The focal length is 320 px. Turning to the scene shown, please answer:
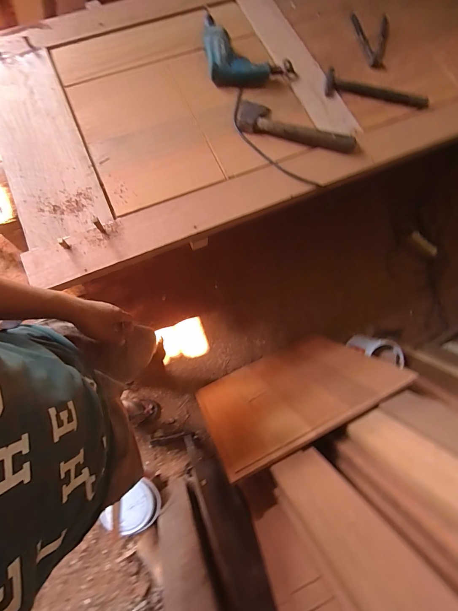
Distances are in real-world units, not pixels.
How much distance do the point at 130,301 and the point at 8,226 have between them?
0.706 metres

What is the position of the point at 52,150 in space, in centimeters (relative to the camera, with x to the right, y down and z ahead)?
(-44.9, -39.6, 80.5)

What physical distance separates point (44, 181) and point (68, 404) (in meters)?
0.643

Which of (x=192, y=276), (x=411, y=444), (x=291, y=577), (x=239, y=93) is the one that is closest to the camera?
(x=291, y=577)

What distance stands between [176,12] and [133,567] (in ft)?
6.360

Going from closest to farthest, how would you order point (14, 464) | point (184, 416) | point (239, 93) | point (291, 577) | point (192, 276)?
point (14, 464), point (291, 577), point (239, 93), point (184, 416), point (192, 276)

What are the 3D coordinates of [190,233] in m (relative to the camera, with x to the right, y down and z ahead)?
(-0.090, -0.171, 0.748)

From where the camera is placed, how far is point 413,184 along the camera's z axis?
1.539 m

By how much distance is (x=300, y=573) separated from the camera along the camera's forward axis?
67.6cm

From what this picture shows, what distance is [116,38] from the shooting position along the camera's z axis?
3.041 feet

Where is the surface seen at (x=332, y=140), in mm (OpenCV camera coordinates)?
(267, -425, 815)

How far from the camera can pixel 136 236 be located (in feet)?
2.441

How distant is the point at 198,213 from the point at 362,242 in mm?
1143

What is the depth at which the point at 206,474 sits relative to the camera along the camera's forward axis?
1.268 meters

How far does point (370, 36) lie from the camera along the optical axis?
0.971m

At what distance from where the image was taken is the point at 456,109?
0.876m

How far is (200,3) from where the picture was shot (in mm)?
966

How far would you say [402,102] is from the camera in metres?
0.882

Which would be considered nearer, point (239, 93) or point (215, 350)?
point (239, 93)

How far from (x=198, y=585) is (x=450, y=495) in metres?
0.594

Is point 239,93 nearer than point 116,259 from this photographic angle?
No

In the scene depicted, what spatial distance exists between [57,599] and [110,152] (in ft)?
5.177

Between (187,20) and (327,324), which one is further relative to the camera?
(327,324)
